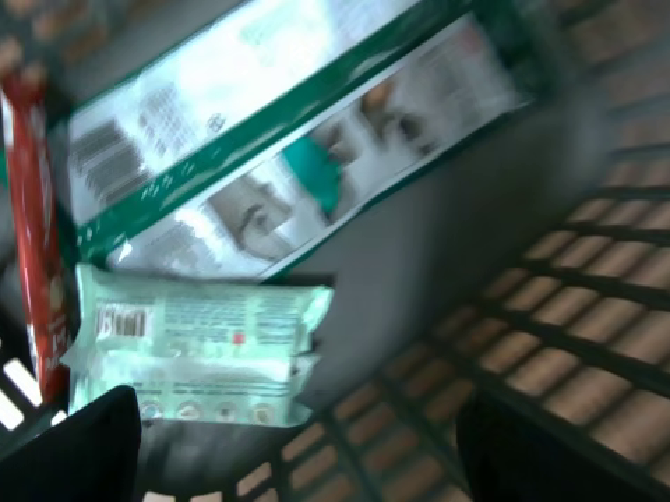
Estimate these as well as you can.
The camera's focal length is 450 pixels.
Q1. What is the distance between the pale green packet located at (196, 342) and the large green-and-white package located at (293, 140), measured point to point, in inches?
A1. 5.0 in

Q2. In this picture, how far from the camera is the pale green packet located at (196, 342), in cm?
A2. 24.0 cm

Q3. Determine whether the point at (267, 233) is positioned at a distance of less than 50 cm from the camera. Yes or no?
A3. yes

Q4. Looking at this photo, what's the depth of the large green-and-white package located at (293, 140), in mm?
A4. 259 mm

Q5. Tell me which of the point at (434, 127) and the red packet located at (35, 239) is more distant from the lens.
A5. the point at (434, 127)

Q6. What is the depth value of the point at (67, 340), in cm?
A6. 22.8 cm

